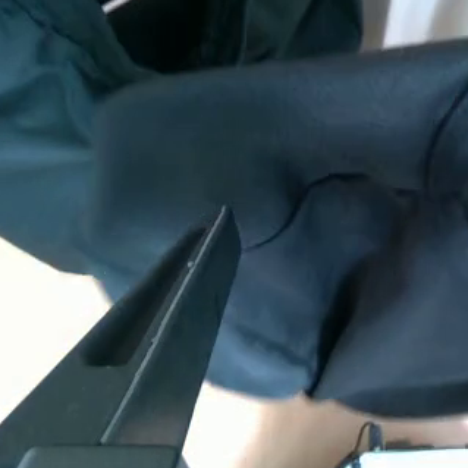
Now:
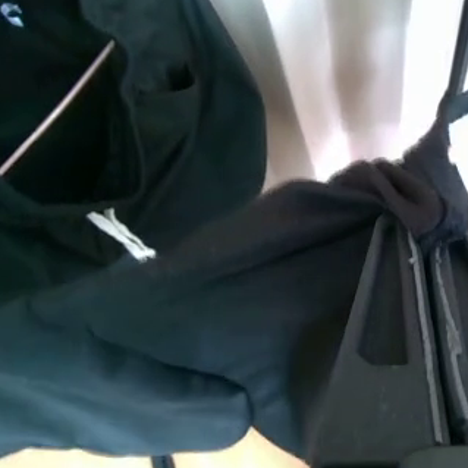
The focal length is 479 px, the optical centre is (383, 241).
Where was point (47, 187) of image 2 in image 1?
[137, 47]
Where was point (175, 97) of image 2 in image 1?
out of view
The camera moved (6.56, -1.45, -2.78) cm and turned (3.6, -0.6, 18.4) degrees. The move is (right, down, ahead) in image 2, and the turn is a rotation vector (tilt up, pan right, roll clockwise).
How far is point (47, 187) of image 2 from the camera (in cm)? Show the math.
In image 1: (137, 47)
Lens distortion: small
Corrected for the turn = (137, 47) rotated by (-3.6, 0.6, -18.4) degrees = (105, 166)
Shift in x = 105 − 47 = 58 px
Pixels from centre = 105 − 383 = -278 px
Depth = (focal length × move right − pixels from centre × move ahead) / shift = (479 × 6.56 − (-278) × (-2.78)) / 58 = (3142.24 − 772.84) / 58 = 2369.4 / 58 = 40.9 cm
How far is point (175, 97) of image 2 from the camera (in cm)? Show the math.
In image 1: out of view, so can't triangulate
Depth ≈ 48.6 cm
